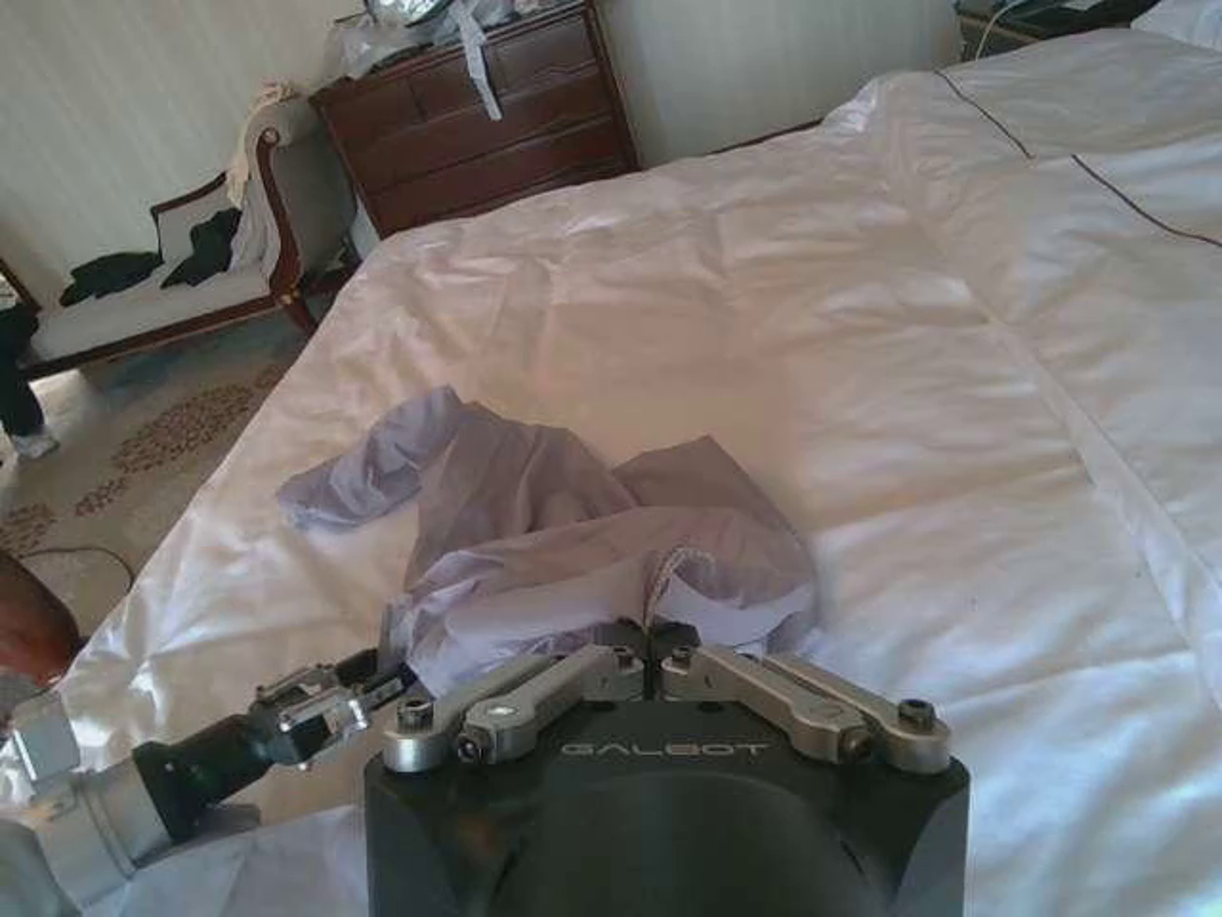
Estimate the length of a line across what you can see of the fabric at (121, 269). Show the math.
Real size ≈ 48.9 cm
Opposite edges: (65, 289), (159, 257)
Size in pixels = sqrt((159 - 65)^2 + (289 - 257)^2) = 99 px
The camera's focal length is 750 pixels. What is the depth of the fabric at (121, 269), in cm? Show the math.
Distance = focal length * real size / size in pixels = 750 * 48.9 / 99 = 370.5 cm
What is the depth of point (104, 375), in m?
3.862
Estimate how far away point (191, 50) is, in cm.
326.4
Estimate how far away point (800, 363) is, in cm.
82.9
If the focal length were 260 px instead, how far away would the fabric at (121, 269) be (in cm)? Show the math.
Distance = focal length * real size / size in pixels = 260 * 48.9 / 99 = 128.4 cm
